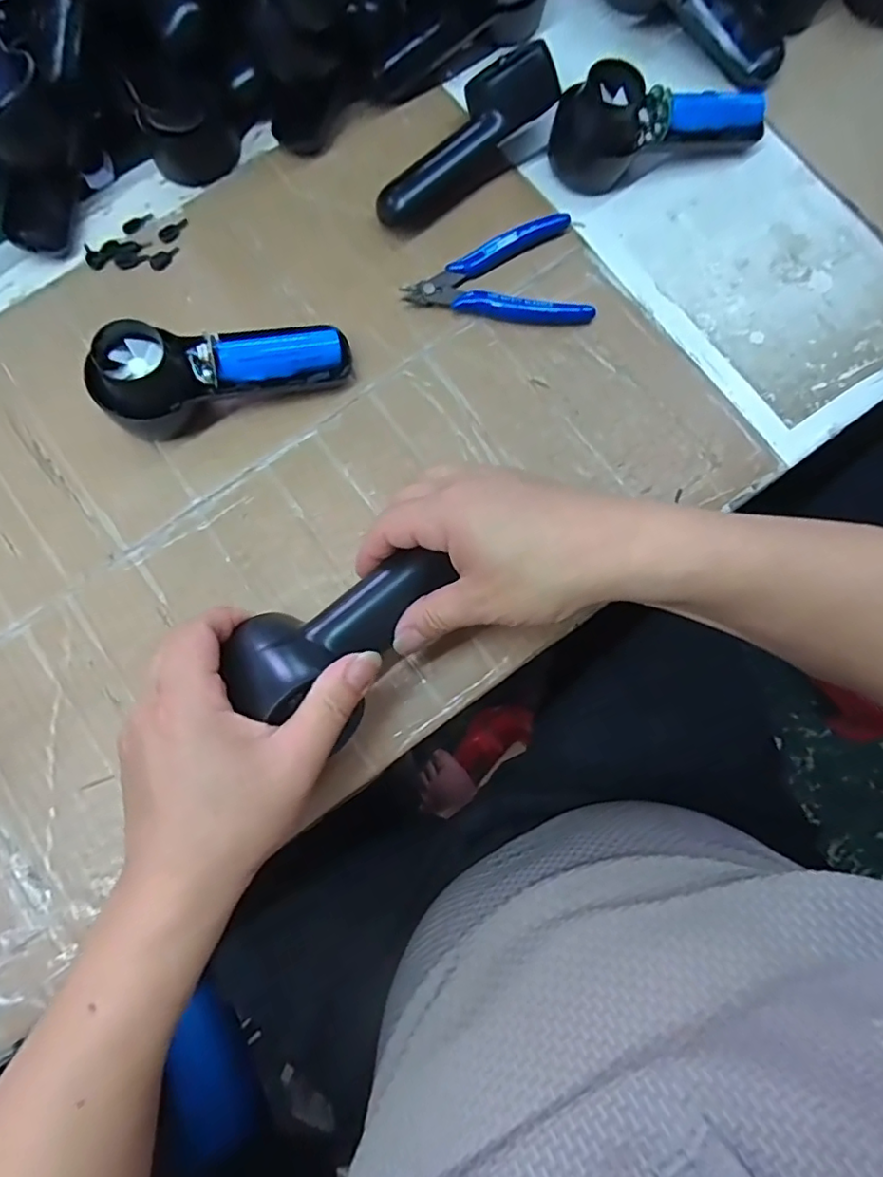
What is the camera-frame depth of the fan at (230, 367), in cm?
35.1
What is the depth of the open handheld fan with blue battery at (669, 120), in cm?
39.1
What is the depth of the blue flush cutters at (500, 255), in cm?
38.6
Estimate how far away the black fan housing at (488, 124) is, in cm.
39.0
